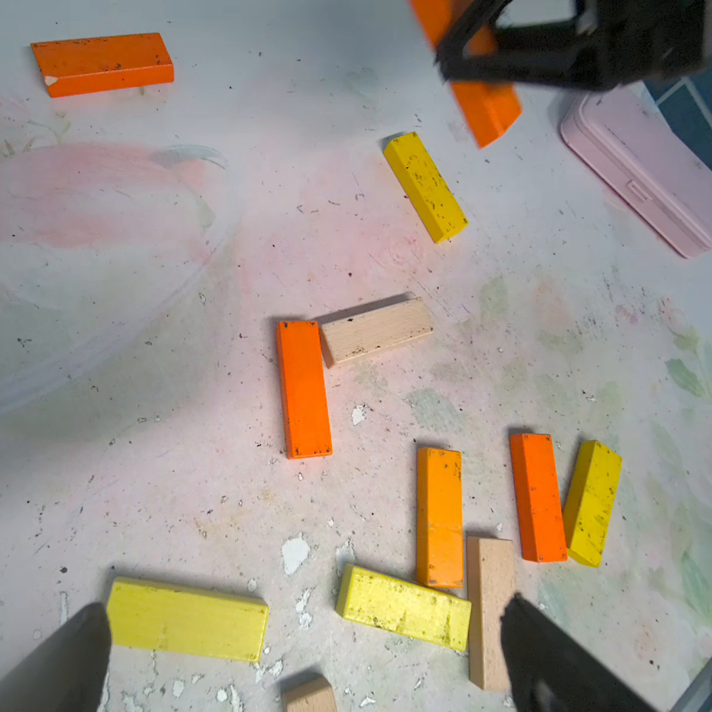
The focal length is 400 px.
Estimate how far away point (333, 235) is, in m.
0.316
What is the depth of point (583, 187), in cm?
40.6
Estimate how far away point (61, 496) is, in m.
0.232
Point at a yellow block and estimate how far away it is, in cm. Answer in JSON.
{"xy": [161, 616], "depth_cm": 22.1}
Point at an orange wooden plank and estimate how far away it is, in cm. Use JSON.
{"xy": [533, 451], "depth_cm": 30.9}
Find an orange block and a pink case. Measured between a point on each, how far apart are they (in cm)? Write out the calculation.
Orange block: pixel (129, 60), depth ≈ 28.5 cm
Pink case: pixel (623, 142), depth ≈ 39.0 cm
Difference in the image plane ≈ 43.6 cm
Depth difference = 39.0 - 28.5 = 10.5 cm
Total distance = √(difference in the image plane² + depth difference²) = √(43.6² + 10.5²) = 44.8 cm
